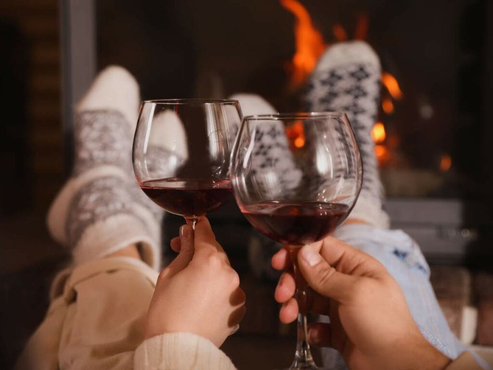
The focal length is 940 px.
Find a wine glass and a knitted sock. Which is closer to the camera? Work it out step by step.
Wine glass: pixel (186, 154), depth ≈ 83.7 cm
Knitted sock: pixel (106, 178), depth ≈ 134.8 cm
Comparison: 83.7 < 134.8
Closer to the camera: wine glass
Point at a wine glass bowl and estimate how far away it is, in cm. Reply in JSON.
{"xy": [296, 175], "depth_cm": 75.9}
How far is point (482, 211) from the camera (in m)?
1.345
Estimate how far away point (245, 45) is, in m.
1.380
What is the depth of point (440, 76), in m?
1.358
